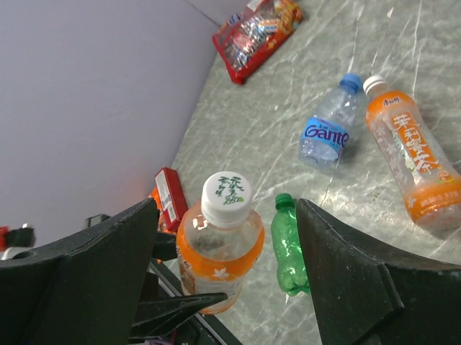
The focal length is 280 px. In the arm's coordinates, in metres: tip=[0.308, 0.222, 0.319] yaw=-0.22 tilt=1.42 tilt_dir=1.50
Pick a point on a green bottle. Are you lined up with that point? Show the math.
Green bottle: at (292, 251)
Going straight down, the gripper lands at: (245, 212)
Offset right in the image ≈ -0.132 m, after correcting for the viewing angle (in raw pixels, the point is right of the landing spot)
Offset up in the image ≈ 0.033 m, after correcting for the viewing angle (in raw pixels, the point is below the landing spot)
Image right, in the arm's axes = (cos(yaw), sin(yaw)) = (cos(-0.22), sin(-0.22)) = (0.976, -0.218)
Image up, in the arm's axes = (-sin(yaw), cos(yaw)) = (0.218, 0.976)
Move = offset right · image right + offset up · image up = -0.132 · (0.976, -0.218) + 0.033 · (0.218, 0.976) = (-0.122, 0.061) m
Goal = tip + move = (0.308, 0.222) + (-0.122, 0.061) = (0.186, 0.283) m
Length of the move = √((-0.122)² + 0.061²) = 0.136 m
Lined up (within 0.02 m)? 0.136 ≥ 0.02, so no
